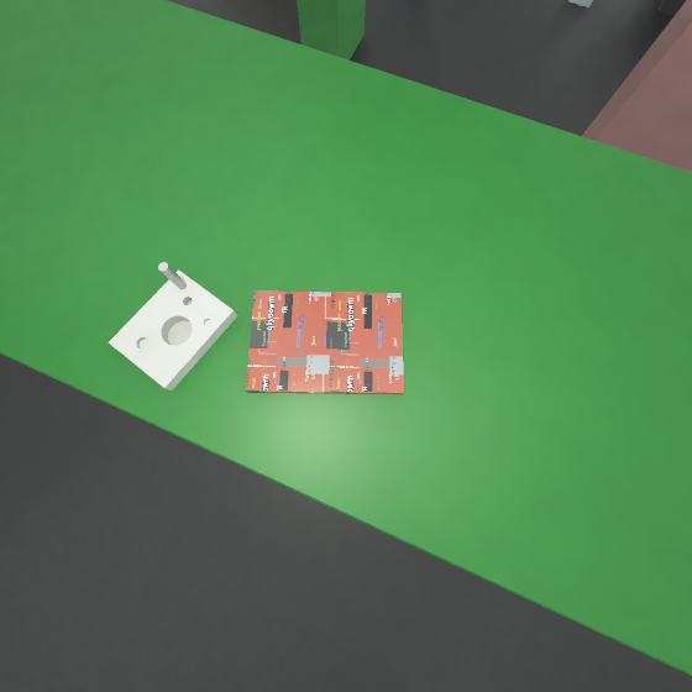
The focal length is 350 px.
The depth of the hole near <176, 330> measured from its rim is 17 millimeters.
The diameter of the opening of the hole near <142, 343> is 14 millimeters.
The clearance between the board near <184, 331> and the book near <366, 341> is 21 millimeters.
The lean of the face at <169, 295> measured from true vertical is 90°.
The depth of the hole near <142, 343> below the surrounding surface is 6 millimeters.
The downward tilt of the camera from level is 74°.
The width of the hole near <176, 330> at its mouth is 36 millimeters.
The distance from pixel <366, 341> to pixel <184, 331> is 217 millimeters.
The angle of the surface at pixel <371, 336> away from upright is 90°.
